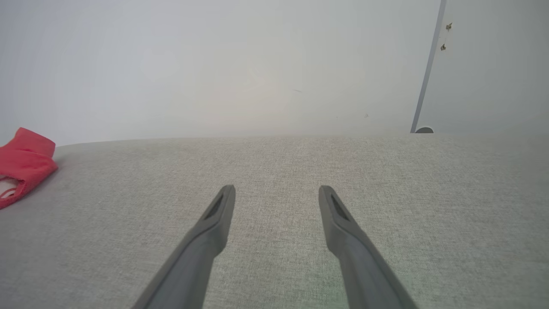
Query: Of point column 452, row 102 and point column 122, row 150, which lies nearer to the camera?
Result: point column 122, row 150
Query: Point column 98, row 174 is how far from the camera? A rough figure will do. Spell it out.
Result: twenty-eight centimetres
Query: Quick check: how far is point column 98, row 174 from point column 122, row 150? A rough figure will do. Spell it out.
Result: eight centimetres
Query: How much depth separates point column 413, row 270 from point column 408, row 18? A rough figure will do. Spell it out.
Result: twenty-four centimetres
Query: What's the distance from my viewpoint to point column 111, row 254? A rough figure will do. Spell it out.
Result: sixteen centimetres
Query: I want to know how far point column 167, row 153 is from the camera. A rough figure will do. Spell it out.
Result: thirty-one centimetres
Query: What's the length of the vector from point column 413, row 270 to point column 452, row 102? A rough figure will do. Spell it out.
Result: fifty-one centimetres
